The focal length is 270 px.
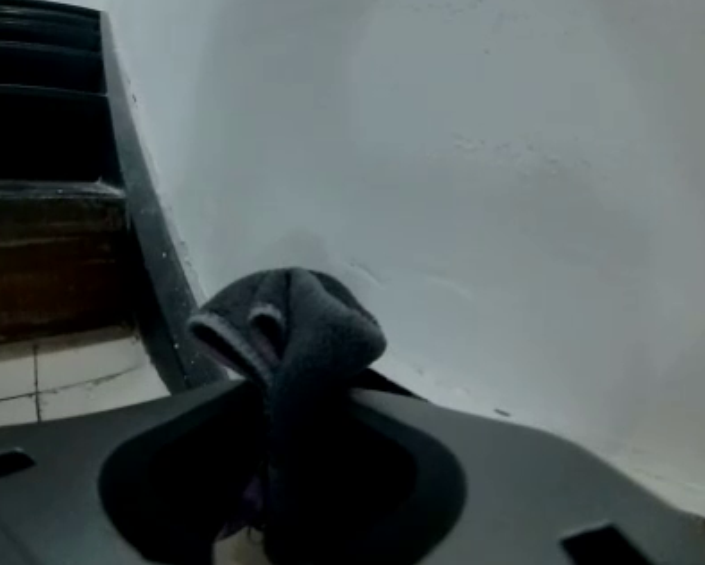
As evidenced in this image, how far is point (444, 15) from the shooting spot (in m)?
0.089

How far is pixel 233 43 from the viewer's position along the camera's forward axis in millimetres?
147

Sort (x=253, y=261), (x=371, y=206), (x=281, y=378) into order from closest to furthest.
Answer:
(x=281, y=378) < (x=371, y=206) < (x=253, y=261)

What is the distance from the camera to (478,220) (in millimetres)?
107

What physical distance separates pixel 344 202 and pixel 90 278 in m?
0.270

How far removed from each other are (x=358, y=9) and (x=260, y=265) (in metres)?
0.167

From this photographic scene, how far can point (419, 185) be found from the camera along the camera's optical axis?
0.377 ft

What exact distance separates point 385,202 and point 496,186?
0.158ft

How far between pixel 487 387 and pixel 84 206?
13.20 inches

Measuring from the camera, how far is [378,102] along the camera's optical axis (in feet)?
0.376

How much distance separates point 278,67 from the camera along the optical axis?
0.443 feet

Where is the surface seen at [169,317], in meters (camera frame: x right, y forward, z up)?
(-0.153, 0.194, -0.035)

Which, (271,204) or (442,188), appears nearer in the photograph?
(442,188)

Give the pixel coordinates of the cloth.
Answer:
(292, 333)

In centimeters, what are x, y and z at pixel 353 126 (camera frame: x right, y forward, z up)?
(0.3, 12.3, 7.8)

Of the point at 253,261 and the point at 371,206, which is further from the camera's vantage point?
the point at 253,261

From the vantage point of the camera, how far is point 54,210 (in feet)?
0.471

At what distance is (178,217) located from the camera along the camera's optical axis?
0.216 m
